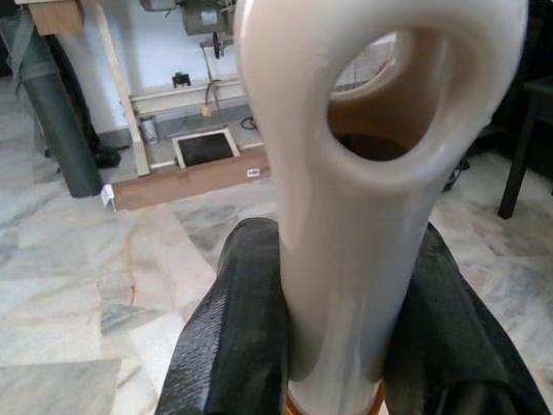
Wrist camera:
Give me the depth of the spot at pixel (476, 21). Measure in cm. 5.1
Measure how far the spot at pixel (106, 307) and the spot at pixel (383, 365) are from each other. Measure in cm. 118.6
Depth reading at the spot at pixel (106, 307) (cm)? 113.9
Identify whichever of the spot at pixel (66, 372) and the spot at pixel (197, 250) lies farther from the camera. spot at pixel (197, 250)
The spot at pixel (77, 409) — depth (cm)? 91.1
